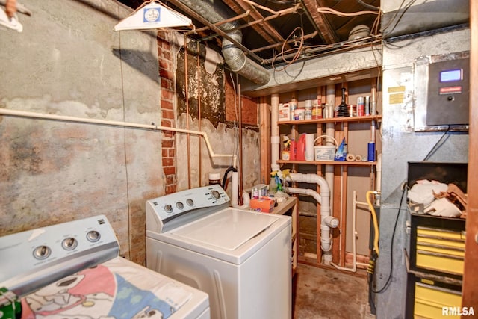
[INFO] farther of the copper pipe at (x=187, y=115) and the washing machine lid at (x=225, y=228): copper pipe
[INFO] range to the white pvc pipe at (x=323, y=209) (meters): 2.32
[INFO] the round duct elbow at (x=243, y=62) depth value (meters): 1.77
